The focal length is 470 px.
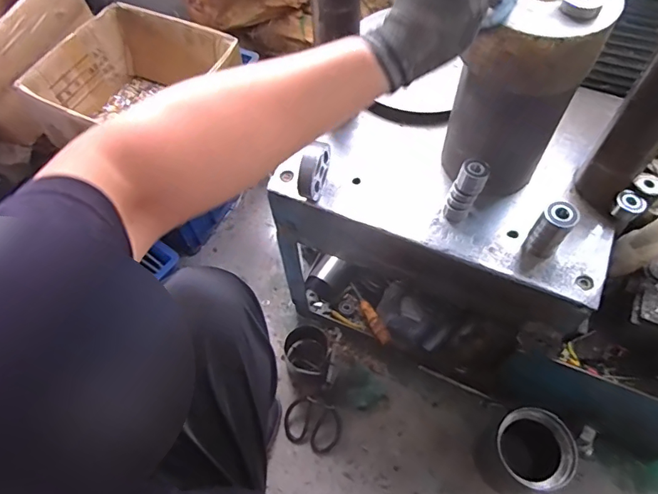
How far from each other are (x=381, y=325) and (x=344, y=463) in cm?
27.3

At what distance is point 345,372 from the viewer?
96.0 cm

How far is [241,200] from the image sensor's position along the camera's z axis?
1.231 meters

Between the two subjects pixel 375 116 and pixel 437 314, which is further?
pixel 437 314

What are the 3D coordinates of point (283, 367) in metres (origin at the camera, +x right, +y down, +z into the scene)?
(-0.097, 0.256, 1.007)

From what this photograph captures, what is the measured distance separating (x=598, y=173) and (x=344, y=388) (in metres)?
0.600

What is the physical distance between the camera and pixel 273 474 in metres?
0.911

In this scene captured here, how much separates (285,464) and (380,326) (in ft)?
1.063

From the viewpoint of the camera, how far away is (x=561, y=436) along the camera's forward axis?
0.769 meters

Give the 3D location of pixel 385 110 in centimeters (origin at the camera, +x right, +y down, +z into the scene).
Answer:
(8.8, -21.2, 73.3)

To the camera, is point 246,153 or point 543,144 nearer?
point 246,153

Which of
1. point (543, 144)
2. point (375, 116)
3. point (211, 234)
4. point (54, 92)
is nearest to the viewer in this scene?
point (543, 144)

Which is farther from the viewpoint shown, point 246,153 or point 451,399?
point 451,399

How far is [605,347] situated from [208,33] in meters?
0.866

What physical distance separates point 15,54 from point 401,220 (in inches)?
31.53

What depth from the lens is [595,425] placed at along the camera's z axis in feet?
2.659

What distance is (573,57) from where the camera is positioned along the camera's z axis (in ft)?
1.518

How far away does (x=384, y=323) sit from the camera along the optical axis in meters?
0.971

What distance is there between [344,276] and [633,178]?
0.589m

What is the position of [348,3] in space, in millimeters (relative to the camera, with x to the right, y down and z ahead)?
(24, -306, 590)

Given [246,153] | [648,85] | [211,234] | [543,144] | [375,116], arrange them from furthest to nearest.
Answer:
1. [211,234]
2. [375,116]
3. [543,144]
4. [648,85]
5. [246,153]

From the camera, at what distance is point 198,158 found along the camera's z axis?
13.67 inches

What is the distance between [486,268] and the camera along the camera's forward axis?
0.608 metres
